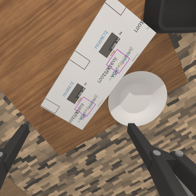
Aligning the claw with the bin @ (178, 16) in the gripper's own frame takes 8.9 inches to the right and 5.0 inches up.
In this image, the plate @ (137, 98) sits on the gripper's right.
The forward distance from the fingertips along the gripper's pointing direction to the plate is 9.6 inches.
